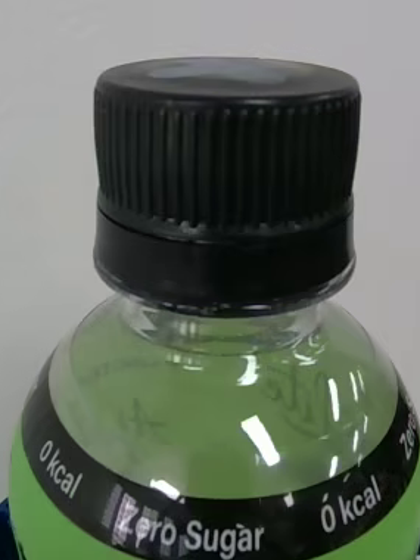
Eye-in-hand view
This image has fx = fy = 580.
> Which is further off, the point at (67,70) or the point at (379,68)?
The point at (379,68)
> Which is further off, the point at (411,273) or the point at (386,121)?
The point at (411,273)
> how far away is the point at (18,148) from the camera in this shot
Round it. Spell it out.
Nineteen centimetres
